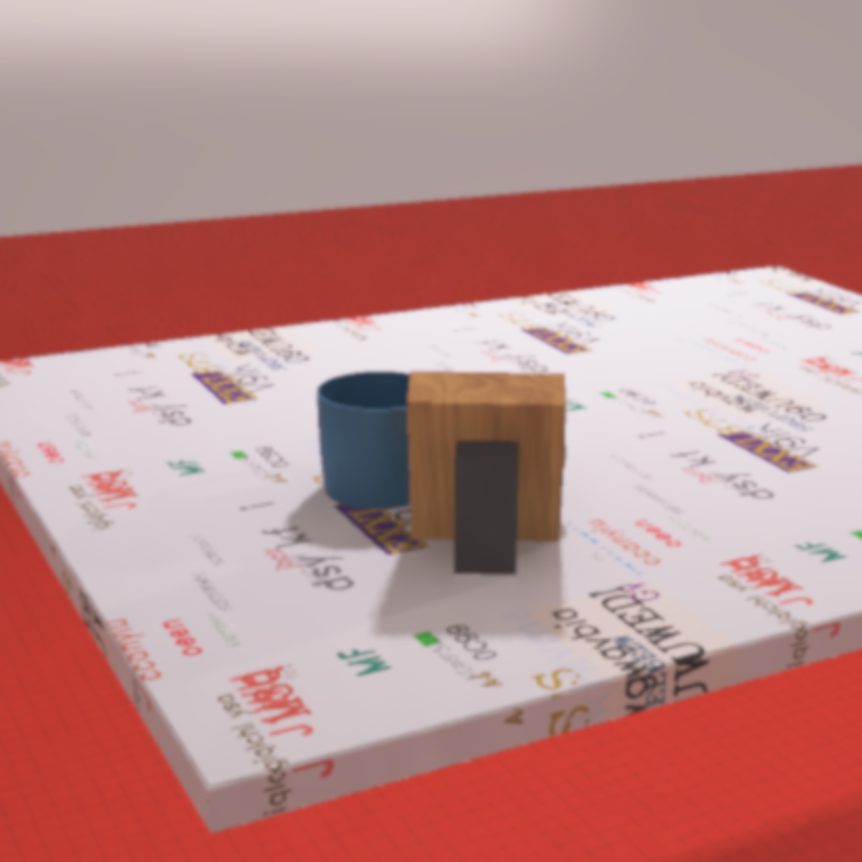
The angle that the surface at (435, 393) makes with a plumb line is 73°.
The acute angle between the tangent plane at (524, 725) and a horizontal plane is 90°.
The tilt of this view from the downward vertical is 70°.
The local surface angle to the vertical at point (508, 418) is 15°.
